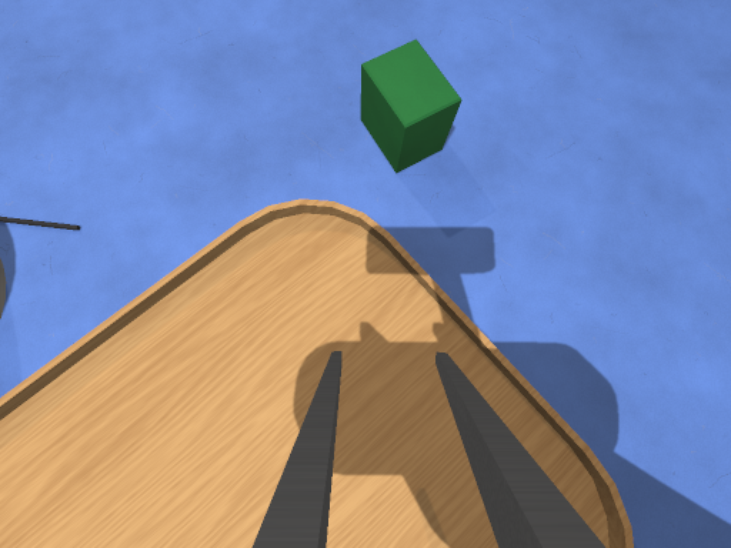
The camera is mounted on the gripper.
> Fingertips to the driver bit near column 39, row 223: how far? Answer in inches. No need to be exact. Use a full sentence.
The separation between the fingertips and the driver bit near column 39, row 223 measures 9 inches.
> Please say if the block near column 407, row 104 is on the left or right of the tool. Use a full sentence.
To bring the tool in line with the block near column 407, row 104, nudge it right.
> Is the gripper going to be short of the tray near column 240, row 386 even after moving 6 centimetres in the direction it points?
No.
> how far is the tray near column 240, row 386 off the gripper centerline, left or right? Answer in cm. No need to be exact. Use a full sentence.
The left/right gap between the gripper fingers and the tray near column 240, row 386 measures 7 centimetres left.
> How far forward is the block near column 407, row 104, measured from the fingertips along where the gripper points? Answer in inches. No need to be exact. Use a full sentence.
Moving straight along its axis, the tool tip reaches the level of the block near column 407, row 104 after 3 inches.
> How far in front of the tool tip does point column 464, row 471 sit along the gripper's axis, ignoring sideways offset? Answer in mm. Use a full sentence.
Moving straight along its axis, the tool tip reaches the level of point column 464, row 471 after 24 millimetres.
